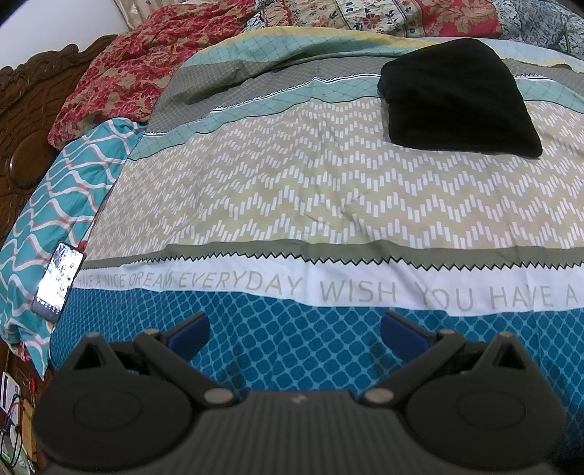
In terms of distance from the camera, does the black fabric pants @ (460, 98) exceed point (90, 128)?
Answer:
No
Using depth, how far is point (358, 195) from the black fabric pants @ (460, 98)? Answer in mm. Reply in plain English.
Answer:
The straight-line distance between point (358, 195) and the black fabric pants @ (460, 98) is 165 millimetres.
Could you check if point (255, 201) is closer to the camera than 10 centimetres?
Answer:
No
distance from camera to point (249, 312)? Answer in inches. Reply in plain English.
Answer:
The estimated depth of point (249, 312) from the camera is 8.8 inches.
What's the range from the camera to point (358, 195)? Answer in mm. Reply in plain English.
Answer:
From where the picture was taken, point (358, 195) is about 262 millimetres away.
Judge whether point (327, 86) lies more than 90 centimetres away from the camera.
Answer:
No
